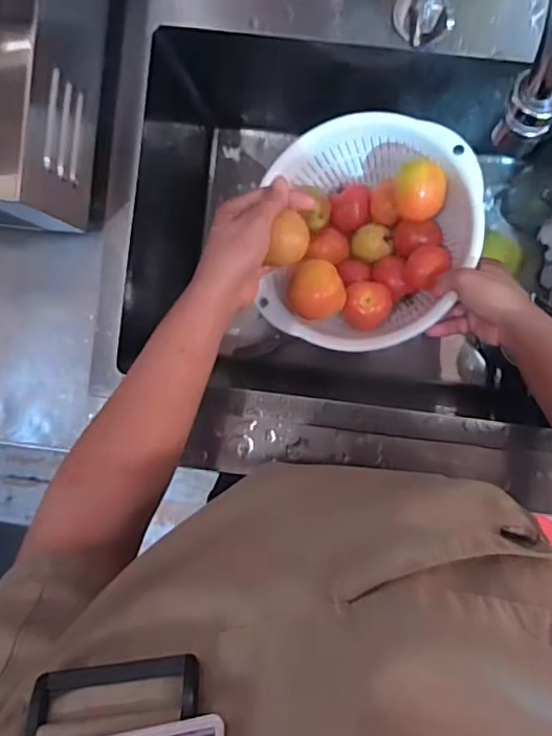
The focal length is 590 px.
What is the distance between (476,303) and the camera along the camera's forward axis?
0.496m

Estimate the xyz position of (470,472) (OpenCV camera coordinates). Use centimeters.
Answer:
(16.6, 8.8, 49.4)

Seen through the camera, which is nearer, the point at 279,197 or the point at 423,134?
the point at 279,197

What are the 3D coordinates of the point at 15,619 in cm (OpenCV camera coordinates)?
(-12.6, 12.2, 29.7)

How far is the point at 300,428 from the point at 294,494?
207 mm

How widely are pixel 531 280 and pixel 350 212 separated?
24.3cm

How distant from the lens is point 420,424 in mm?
493

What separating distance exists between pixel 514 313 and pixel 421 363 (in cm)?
30.0

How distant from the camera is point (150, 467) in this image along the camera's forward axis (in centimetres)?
39.1

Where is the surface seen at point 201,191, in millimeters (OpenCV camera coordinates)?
(-86, -208, 690)

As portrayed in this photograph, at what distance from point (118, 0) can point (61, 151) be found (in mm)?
169

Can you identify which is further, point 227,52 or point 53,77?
point 227,52

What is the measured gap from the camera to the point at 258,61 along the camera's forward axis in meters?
0.722

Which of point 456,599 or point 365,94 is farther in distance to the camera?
point 365,94

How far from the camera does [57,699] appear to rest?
22.3 centimetres

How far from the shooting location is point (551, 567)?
256 mm

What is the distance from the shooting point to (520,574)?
0.247 meters

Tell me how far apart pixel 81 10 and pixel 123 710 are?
0.465 metres

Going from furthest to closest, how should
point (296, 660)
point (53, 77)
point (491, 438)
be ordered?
point (491, 438) > point (53, 77) > point (296, 660)

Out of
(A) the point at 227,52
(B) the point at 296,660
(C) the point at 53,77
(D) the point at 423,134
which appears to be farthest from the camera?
(A) the point at 227,52

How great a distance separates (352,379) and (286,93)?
0.384m

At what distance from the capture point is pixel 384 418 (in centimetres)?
49.6

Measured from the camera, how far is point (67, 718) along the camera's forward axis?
0.716 ft
